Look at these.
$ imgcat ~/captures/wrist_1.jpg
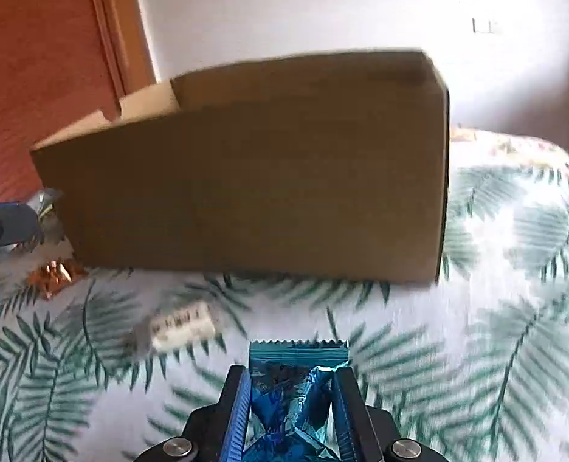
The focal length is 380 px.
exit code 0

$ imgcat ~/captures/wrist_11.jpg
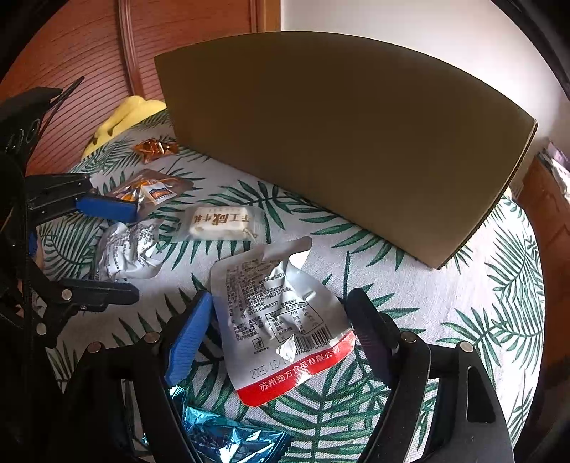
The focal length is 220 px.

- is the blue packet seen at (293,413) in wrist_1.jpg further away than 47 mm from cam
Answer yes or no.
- Yes.
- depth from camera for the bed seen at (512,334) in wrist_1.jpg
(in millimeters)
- Around 176 mm.
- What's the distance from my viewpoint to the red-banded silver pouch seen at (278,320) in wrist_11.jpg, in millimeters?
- Approximately 95 mm.
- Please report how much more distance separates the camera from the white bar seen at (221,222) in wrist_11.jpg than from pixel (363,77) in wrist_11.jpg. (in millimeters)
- 62 mm.
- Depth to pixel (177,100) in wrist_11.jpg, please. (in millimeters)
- The camera is 174 mm from pixel (177,100) in wrist_11.jpg.
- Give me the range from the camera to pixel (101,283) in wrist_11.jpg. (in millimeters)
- About 95 mm.
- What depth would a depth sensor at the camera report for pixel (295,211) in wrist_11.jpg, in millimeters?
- Depth: 163 mm.
